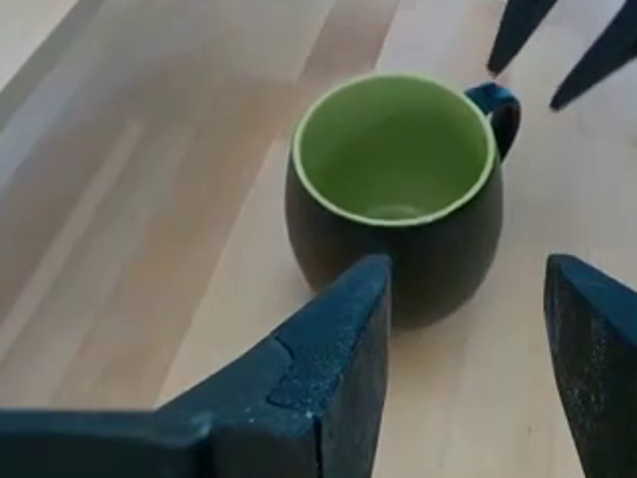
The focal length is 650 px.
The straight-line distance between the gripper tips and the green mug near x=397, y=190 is 8.6 in.
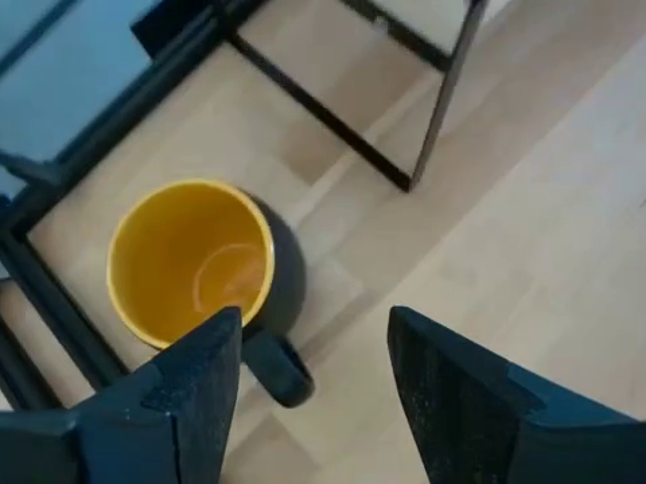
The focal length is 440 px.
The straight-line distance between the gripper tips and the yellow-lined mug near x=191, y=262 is 7.6 in.
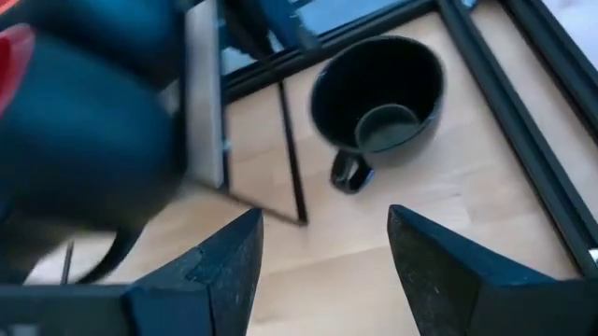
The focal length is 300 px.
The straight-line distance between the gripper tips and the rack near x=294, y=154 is 10.2 in.
